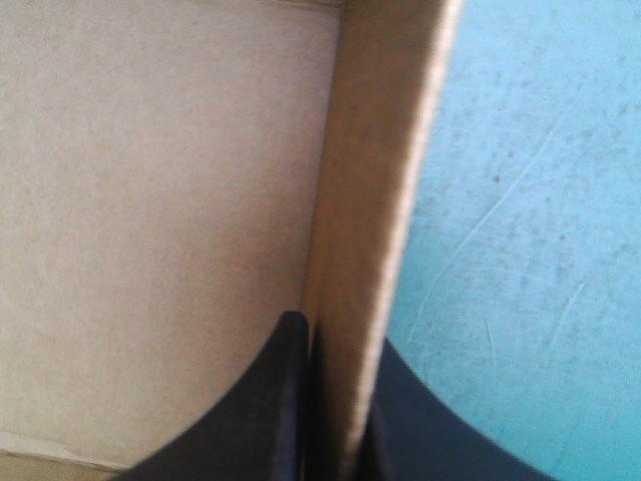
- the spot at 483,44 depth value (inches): 6.7
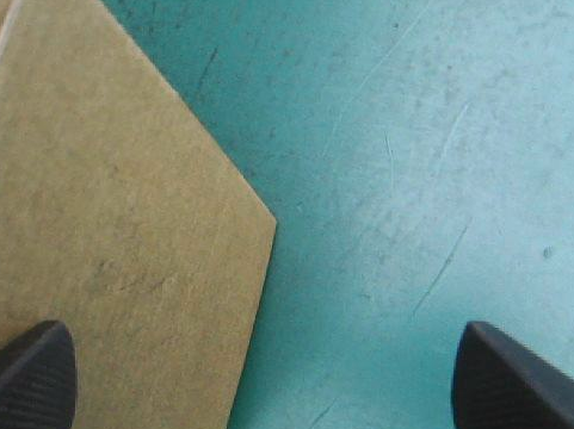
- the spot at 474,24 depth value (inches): 10.4
